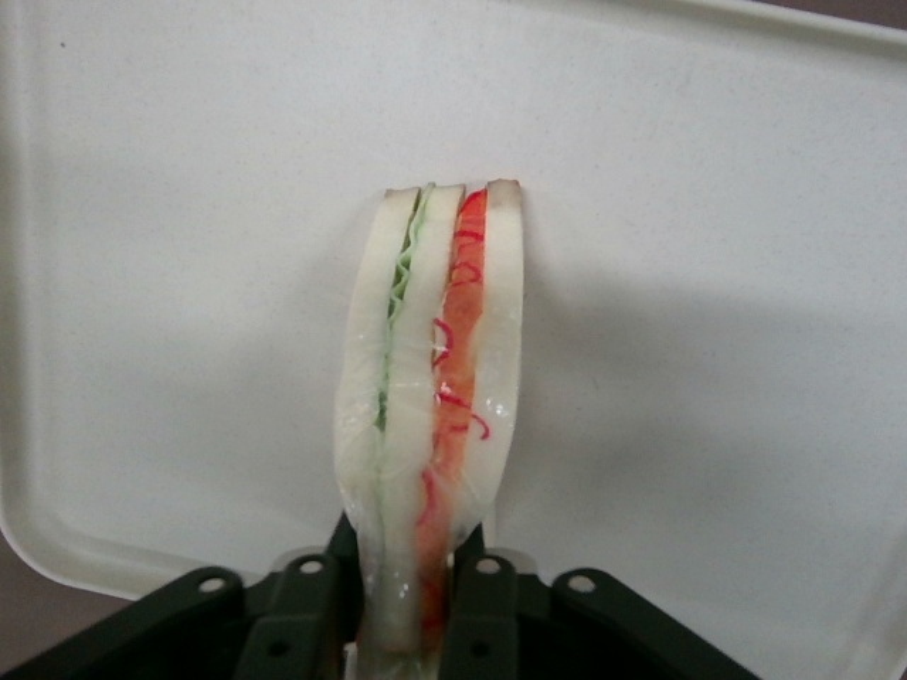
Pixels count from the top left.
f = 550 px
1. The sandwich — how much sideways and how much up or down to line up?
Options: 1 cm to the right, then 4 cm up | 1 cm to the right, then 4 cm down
1 cm to the right, then 4 cm up
